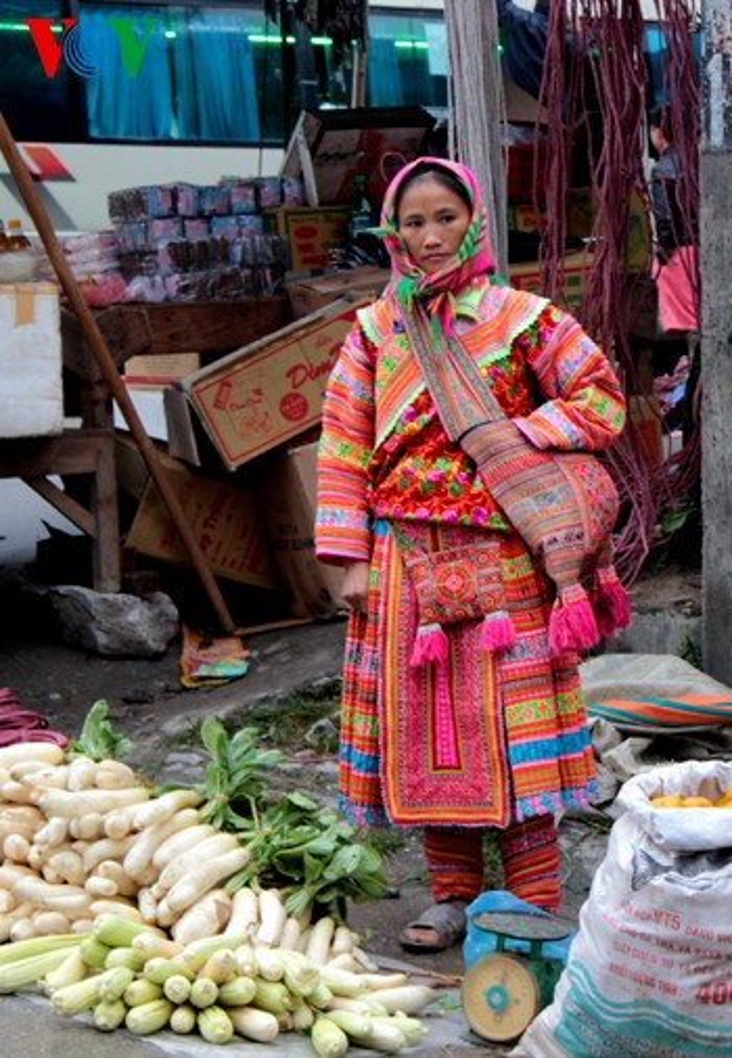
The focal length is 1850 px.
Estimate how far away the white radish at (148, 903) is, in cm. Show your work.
Edges: (147, 886), (149, 925)
Physical span: about 8.1 cm
Apparent span = sqrt((149 - 147)^2 + (925 - 886)^2) = 39 px
Depth = focal length * physical span / apparent span = 1850 * 8.1 / 39 = 384.2 cm
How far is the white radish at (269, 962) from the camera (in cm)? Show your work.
Edges: (269, 947), (269, 981)
Physical span: about 6.6 cm
Apparent span = 981 - 947 = 34 px
Depth = focal length * physical span / apparent span = 1850 * 6.6 / 34 = 359.1 cm
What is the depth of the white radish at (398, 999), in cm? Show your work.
Edges: (360, 998), (434, 998)
Physical span: about 14.8 cm
Apparent span = 434 - 360 = 74 px
Depth = focal length * physical span / apparent span = 1850 * 14.8 / 74 = 370.0 cm
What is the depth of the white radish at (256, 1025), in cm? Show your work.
Edges: (228, 1014), (279, 1026)
Physical span: about 9.9 cm
Apparent span = sqrt((279 - 228)^2 + (1026 - 1014)^2) = 52 px
Depth = focal length * physical span / apparent span = 1850 * 9.9 / 52 = 352.2 cm
